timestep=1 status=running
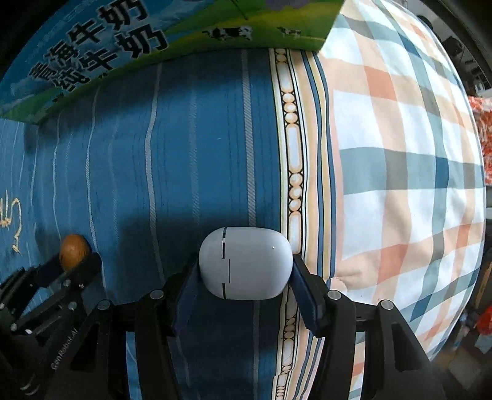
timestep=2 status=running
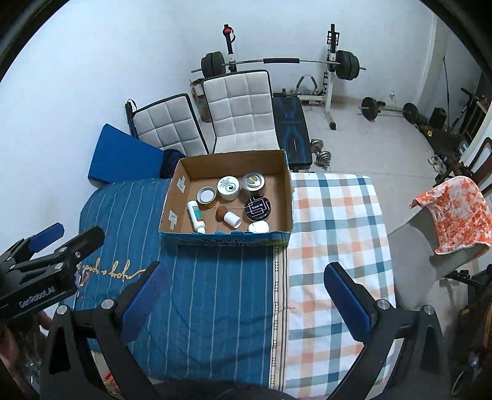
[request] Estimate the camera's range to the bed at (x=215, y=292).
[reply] 0.459 m
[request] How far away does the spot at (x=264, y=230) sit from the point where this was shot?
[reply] 0.493 m
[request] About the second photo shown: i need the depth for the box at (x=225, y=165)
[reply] 0.575 m
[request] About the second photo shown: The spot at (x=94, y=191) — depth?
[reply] 0.678 m
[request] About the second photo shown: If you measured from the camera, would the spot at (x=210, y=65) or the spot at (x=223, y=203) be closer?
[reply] the spot at (x=223, y=203)
